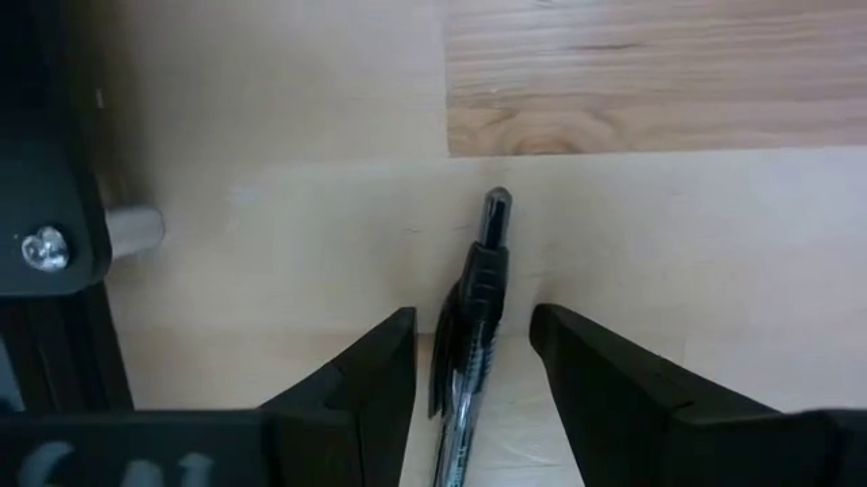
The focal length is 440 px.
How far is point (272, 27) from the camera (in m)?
0.096
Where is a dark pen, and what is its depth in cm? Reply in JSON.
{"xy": [466, 353], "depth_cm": 10.3}
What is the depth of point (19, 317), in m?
0.100
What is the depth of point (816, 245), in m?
0.099
